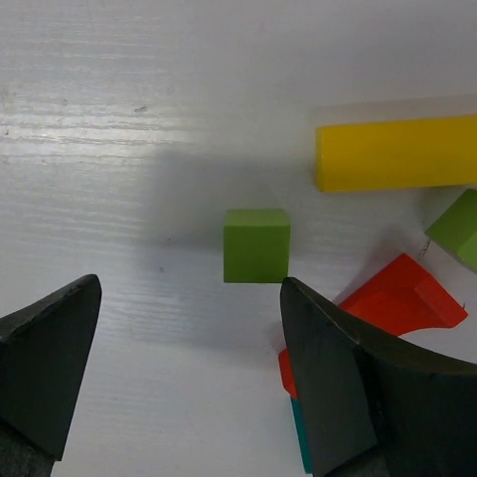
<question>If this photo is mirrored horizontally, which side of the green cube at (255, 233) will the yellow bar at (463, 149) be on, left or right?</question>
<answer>Left</answer>
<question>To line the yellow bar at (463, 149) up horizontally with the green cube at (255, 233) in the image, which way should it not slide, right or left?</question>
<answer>Right</answer>
